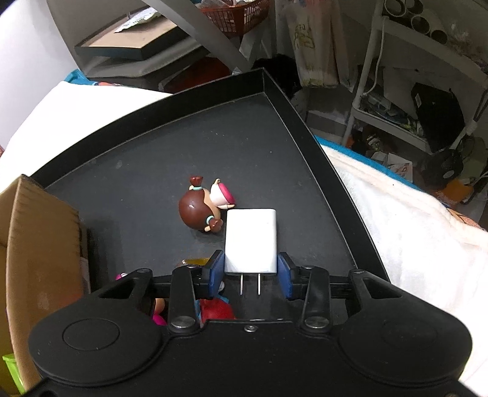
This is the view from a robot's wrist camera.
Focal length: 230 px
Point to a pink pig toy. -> not in this picture
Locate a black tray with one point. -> (170,159)
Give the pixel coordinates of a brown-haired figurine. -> (201,211)
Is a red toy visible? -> yep
